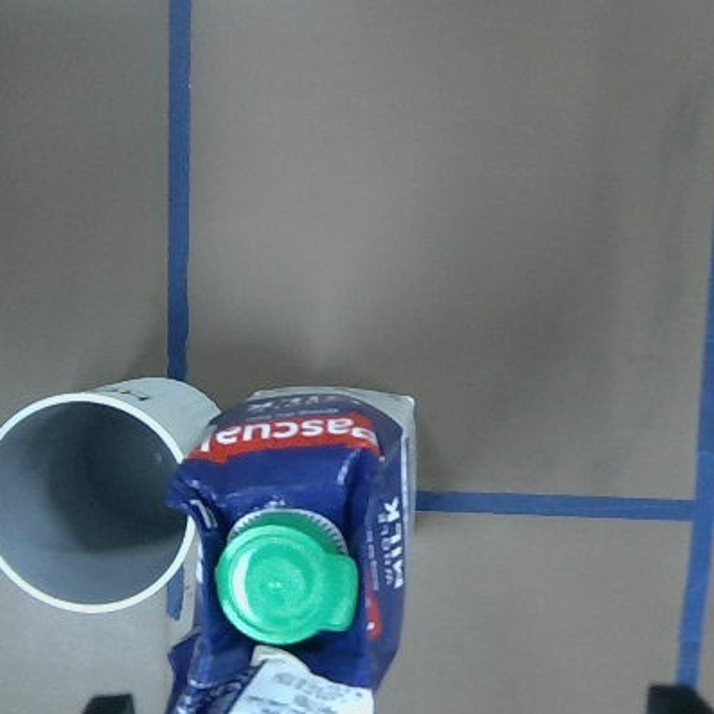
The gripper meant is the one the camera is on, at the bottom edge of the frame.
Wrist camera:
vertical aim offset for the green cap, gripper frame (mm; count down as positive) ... -17
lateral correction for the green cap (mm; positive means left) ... +21
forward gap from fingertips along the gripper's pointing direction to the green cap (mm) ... 37
